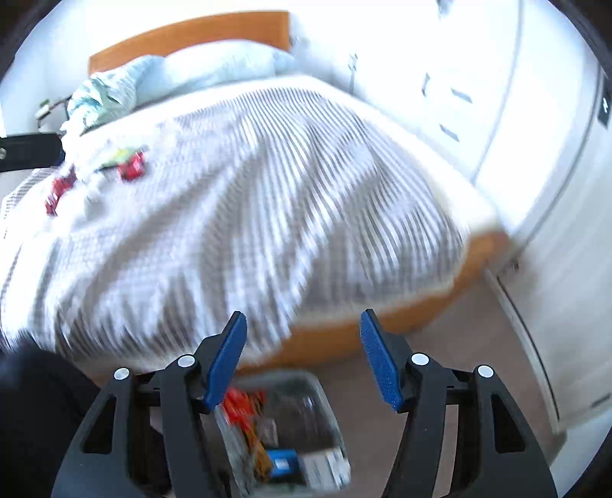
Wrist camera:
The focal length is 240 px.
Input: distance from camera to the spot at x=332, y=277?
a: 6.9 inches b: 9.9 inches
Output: b
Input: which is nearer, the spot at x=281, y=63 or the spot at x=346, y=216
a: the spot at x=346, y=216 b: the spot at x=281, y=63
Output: a
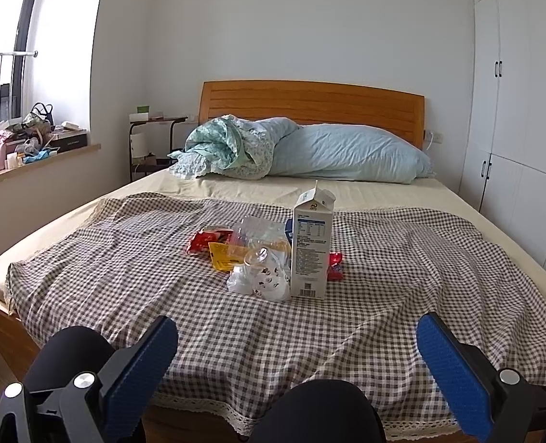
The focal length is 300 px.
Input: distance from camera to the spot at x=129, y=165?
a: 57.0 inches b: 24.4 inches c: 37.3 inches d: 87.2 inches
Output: d
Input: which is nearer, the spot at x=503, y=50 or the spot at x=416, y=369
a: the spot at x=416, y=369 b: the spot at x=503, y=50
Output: a
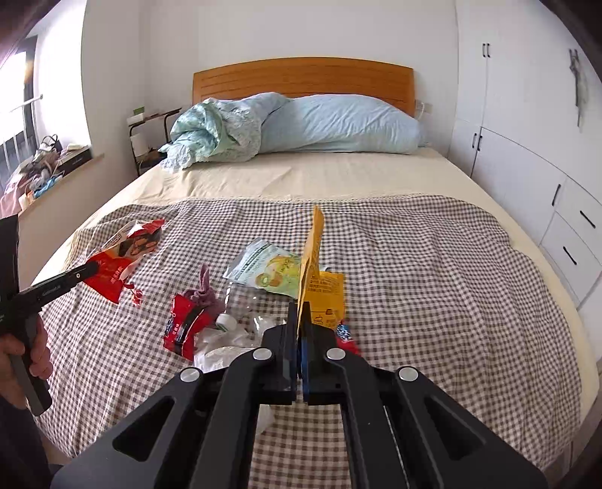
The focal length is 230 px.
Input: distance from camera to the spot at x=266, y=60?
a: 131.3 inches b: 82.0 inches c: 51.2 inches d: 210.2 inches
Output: c
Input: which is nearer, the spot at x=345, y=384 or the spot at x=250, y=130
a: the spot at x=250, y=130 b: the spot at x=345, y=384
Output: b
